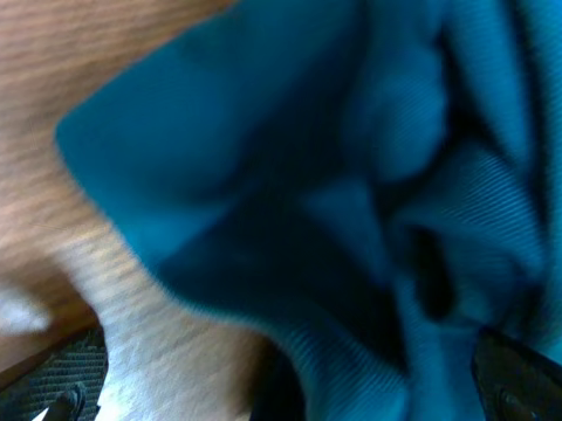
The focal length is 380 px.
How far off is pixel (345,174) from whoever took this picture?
About 11.1 centimetres.
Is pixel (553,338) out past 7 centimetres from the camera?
Yes.
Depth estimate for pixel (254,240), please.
About 10.7 centimetres.
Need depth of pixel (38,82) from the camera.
About 7.7 centimetres.
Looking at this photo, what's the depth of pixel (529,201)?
About 10.2 centimetres.
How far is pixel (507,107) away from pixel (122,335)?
About 12.0 centimetres.
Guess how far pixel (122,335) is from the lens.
About 10.1 centimetres.
